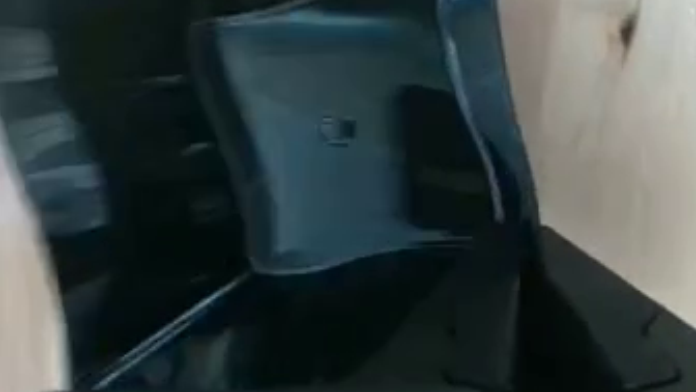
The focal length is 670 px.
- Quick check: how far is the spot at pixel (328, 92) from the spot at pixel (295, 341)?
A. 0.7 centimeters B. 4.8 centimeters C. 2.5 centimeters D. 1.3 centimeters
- B
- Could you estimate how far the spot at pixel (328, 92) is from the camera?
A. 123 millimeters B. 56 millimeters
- A
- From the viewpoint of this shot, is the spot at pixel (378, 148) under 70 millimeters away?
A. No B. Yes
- A
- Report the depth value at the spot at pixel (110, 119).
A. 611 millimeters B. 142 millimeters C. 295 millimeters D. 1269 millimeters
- B
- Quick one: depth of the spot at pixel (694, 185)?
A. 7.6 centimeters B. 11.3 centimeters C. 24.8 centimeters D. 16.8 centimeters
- B
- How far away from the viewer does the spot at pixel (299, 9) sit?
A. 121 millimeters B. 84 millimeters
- A
